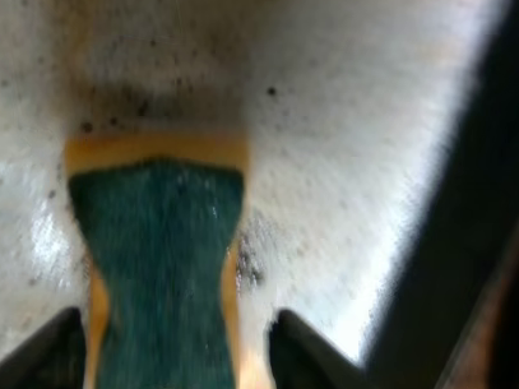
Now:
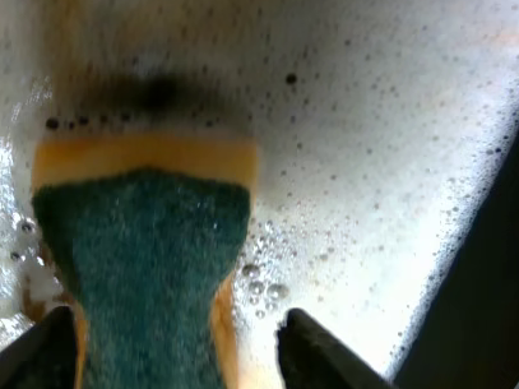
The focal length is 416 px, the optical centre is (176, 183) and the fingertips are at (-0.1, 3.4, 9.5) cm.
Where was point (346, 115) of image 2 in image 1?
[317, 126]
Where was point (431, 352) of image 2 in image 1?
[401, 329]
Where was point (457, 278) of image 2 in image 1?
[416, 263]
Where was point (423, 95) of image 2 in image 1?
[378, 105]
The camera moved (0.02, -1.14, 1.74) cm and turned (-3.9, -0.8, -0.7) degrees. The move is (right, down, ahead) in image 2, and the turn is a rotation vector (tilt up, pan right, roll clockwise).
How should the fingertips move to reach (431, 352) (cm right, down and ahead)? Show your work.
In image 1: (401, 329)
Lens distortion: small
Corrected for the turn = (401, 329) rotated by (3.9, 0.8, 0.7) degrees = (402, 302)
Shift in y = 302 − 352 = -50 px
Pixels from centre = 302 − 183 = 119 px
Depth = (focal length × move down − pixels from centre × move ahead) ÷ shift = (416 × (-1.14) − 119 × 1.74) ÷ (-50) = (-474.24 − 207.06) ÷ (-50) = -681.3 ÷ (-50) = 13.6 cm
Right of the camera ≈ 8.5 cm
Down from the camera ≈ 5.6 cm
From the fingertips = (right, down, depth) − fingertips = (8.5, 5.6, 13.6) − (-0.1, 3.4, 9.5) = (8.6, 2.2, 4.1) cm
If I closed now, would that point be between the fingertips? no
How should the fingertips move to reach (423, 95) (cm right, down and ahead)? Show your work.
In image 1: (378, 105)
Lens distortion: small
Corrected for the turn = (378, 105) rotated by (3.9, 0.8, 0.7) degrees = (390, 77)
Shift in x = 390 − 423 = -33 px
Pixels from centre = 390 − 176 = 214 px
Depth = (focal length × move right − pixels from centre × move ahead) ÷ shift = (416 × 0.02 − 214 × 1.74) ÷ (-33) = (8.32 − 372.36) ÷ (-33) = -364.04 ÷ (-33) = 11.0 cm
Right of the camera = (x − centre x) × depth ÷ focal length = (423 − 176) × 11.0 ÷ 416 = 6.5 cm
Down from the camera = (y − centre y) × depth ÷ focal length = (95 − 183) × 11.0 ÷ 416 = -2.3 cm
From the fingertips = (right, down, depth) − fingertips = (6.5, -2.3, 11.0) − (-0.1, 3.4, 9.5) = (6.6, -5.7, 1.5) cm
If I closed now, would that point be between the fingertips? no
